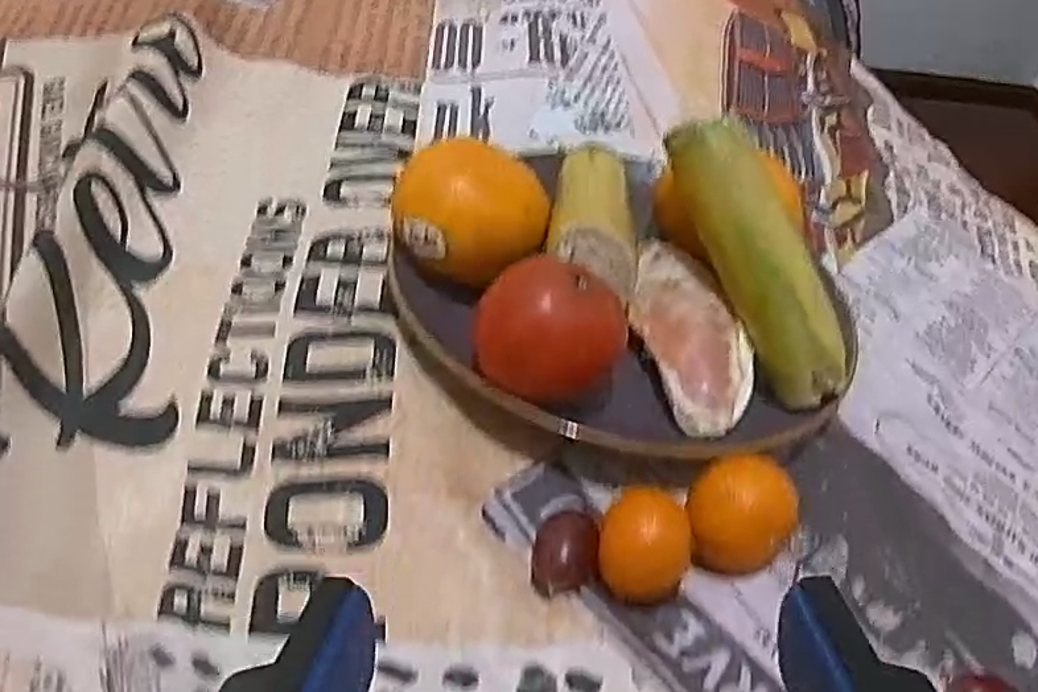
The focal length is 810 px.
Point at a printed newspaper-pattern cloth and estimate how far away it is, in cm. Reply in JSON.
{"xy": [50, 326], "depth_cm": 26.1}
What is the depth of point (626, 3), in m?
0.51
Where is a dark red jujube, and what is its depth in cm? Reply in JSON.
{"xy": [565, 551], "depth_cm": 24.6}
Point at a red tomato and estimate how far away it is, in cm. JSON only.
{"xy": [551, 326], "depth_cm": 25.1}
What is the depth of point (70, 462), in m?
0.24
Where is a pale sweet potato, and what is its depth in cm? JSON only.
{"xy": [691, 359], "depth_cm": 29.3}
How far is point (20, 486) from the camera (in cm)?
22.4
